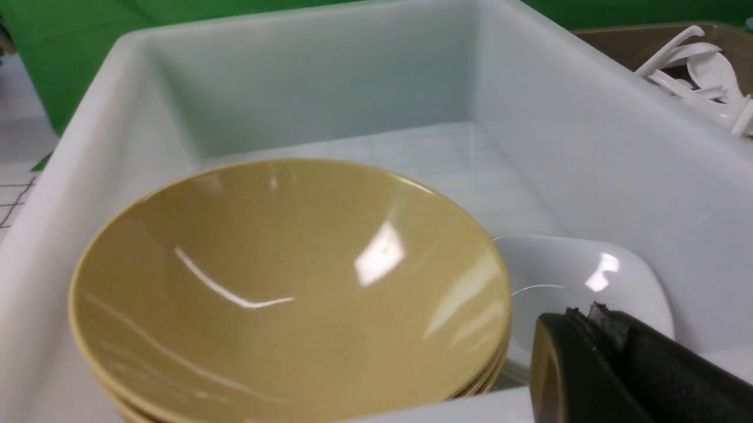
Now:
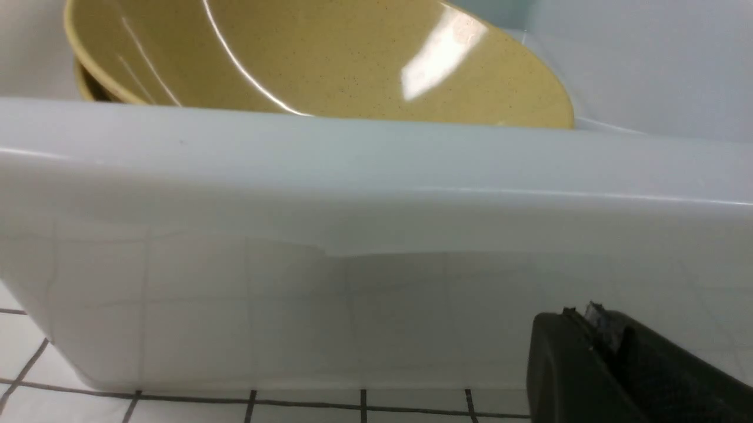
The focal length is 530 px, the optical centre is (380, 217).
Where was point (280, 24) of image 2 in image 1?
[263, 217]
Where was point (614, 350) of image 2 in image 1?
on the gripper
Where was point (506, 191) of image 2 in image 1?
out of view
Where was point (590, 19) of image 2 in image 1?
[539, 121]
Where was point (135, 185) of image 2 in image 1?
out of view
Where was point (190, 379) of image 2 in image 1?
out of view
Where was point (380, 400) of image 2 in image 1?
out of view
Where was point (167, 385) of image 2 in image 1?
out of view
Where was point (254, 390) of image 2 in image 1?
out of view
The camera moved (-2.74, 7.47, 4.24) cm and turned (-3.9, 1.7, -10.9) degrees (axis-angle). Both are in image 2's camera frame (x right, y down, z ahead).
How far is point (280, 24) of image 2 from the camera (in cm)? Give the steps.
Match in image 1: (263, 217)
Lens distortion: small
Corrected for the turn = (263, 217) rotated by (3.9, -1.7, 10.9) degrees = (252, 157)
Disparity in y = 157 - 24 = 133 px
Pixels from centre = 157 - 217 = -60 px
Depth = (focal length * move down - pixels from centre * move ahead) / disparity = (530 * 7.47 - (-60) * 4.24) / 133 = (3959.1 - (-254.4)) / 133 = 4213.5 / 133 = 31.7 cm
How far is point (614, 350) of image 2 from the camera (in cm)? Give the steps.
Match in image 1: it moves with the camera, so can't triangulate
Depth by eye: about 10.0 cm
